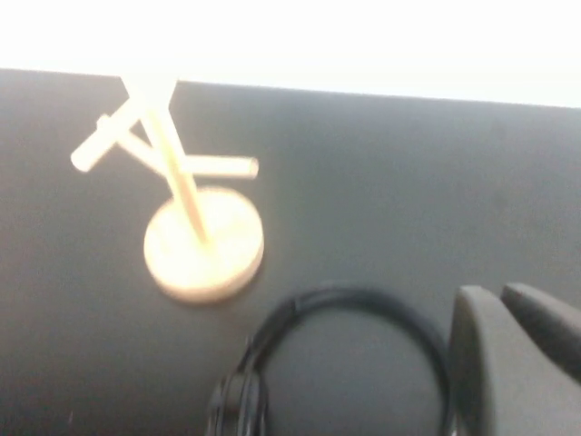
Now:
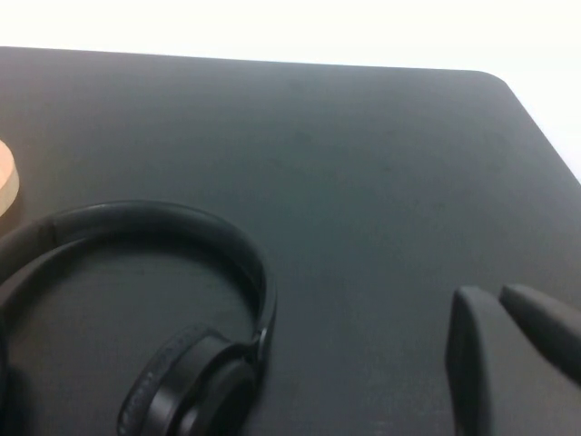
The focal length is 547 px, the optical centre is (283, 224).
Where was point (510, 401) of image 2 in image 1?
on the gripper
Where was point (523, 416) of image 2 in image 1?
on the gripper
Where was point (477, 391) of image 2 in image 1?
on the gripper
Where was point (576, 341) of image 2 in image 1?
on the gripper
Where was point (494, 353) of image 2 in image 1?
on the gripper
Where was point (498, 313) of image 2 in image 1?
on the gripper
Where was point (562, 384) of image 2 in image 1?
on the gripper
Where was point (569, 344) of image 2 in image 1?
on the gripper
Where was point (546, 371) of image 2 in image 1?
on the gripper
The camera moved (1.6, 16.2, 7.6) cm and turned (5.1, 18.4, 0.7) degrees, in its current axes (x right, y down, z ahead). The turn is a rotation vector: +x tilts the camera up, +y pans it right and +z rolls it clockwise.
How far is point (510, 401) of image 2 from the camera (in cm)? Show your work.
Match in image 1: it moves with the camera, so can't triangulate
Depth ~ 7.3 cm
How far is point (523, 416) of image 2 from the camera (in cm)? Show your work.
Match in image 1: it moves with the camera, so can't triangulate
Depth ~ 6.9 cm
